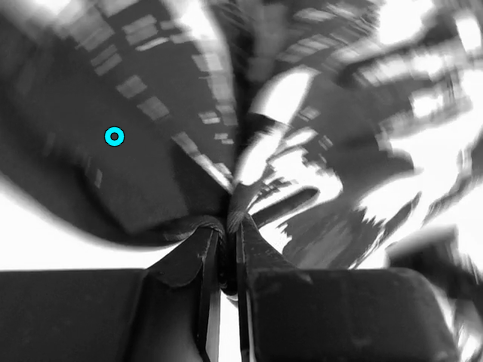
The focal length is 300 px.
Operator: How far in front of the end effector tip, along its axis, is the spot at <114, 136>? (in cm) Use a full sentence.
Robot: For the fingertips to be even with the spot at <114, 136>, the arm must advance 1.8 cm.
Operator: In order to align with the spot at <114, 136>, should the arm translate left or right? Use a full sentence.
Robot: To line up with the spot at <114, 136>, the gripper must shift left.
